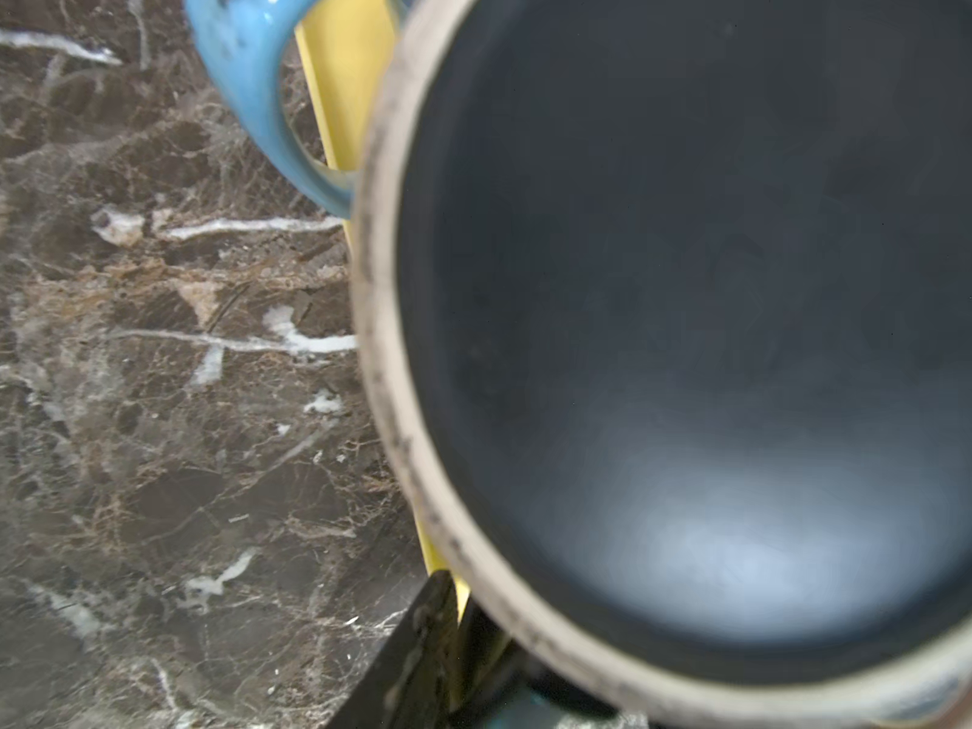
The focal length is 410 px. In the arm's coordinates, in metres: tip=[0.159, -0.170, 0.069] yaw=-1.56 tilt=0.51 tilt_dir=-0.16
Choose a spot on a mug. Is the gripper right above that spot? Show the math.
Mug: pixel (742, 244)
Going straight down, the gripper lands at: (525, 512)
Offset right in the image: about 0.020 m
Offset up in the image: about 0.063 m
Image right, in the arm's axes = (cos(yaw), sin(yaw)) = (cos(-1.56), sin(-1.56)) = (0.011, -1.000)
Image up, in the arm's axes = (-sin(yaw), cos(yaw)) = (1.000, 0.011)
Move = offset right * image right + offset up * image up = 0.020 * (0.011, -1.000) + 0.063 * (1.000, 0.011) = (0.063, -0.019) m
Goal = tip + move = (0.159, -0.170) + (0.063, -0.019) = (0.222, -0.189) m
Distance to move = sqrt(0.063^2 + (-0.019)^2) = 0.066 m
Lined up (within 0.02 m)? 0.066 >= 0.02, so no
